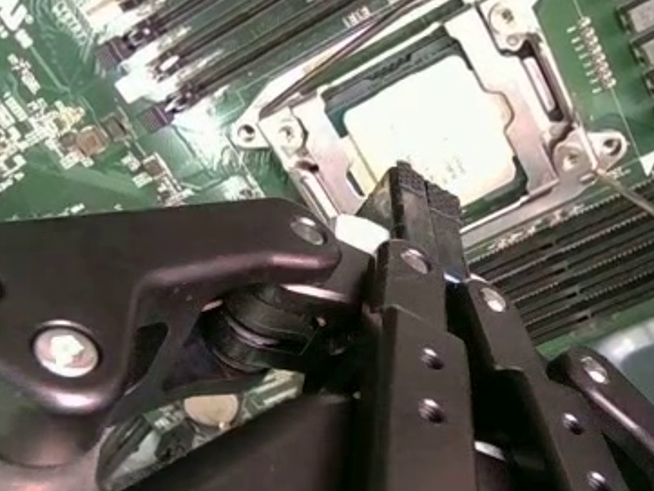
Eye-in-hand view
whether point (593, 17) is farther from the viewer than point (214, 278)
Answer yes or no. yes
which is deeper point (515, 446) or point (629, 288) point (629, 288)
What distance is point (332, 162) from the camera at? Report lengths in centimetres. around 21.3 cm
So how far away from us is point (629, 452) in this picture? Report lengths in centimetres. around 10.6 cm
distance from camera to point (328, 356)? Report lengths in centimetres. around 12.0 cm
